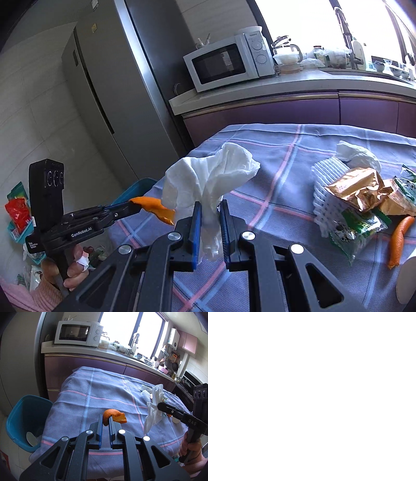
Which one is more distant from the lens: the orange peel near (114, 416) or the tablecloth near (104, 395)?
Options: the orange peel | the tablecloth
the tablecloth
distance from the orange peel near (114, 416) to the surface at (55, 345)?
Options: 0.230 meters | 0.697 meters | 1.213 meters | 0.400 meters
0.697 meters
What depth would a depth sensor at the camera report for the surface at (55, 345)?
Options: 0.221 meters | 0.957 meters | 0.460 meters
0.460 meters
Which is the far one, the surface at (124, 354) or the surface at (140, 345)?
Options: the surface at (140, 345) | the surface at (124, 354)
the surface at (140, 345)
